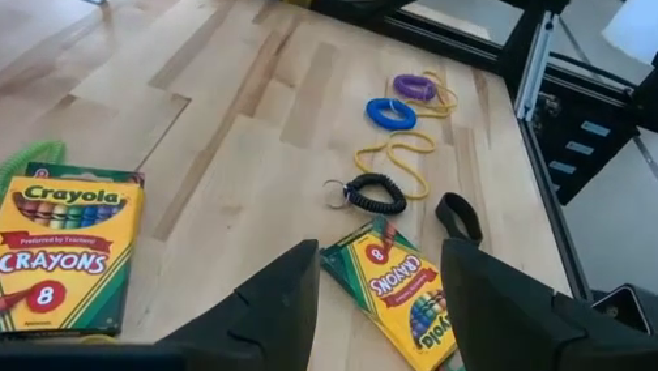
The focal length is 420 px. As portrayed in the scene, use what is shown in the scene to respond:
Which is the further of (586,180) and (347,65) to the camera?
(586,180)

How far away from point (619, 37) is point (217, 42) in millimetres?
4028

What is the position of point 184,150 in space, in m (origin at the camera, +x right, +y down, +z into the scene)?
(-0.115, -0.028, 0.344)

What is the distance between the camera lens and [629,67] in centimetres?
323.3

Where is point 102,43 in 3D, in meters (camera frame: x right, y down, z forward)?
(-0.220, -0.138, 0.415)

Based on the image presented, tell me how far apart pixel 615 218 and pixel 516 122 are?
1778 mm

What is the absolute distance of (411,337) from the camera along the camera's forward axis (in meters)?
0.265

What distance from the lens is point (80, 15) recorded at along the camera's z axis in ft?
1.438

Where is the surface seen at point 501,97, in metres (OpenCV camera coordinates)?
(0.239, -0.122, 0.573)

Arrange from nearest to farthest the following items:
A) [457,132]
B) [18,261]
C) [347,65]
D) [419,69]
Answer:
[18,261]
[457,132]
[347,65]
[419,69]

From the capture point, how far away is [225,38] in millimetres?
483

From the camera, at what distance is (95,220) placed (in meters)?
0.262

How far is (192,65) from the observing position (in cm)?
42.7

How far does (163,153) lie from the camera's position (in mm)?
337

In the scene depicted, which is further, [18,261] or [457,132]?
[457,132]

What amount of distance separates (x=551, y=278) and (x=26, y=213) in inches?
15.16

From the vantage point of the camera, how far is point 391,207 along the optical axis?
13.69 inches

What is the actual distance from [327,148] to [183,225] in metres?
0.153

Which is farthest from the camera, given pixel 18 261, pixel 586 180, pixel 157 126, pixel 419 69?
pixel 586 180

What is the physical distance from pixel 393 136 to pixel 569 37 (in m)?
3.785

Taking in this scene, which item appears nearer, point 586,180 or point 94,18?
point 94,18

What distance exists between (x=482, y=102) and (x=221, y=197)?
0.379 metres

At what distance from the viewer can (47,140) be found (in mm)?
311
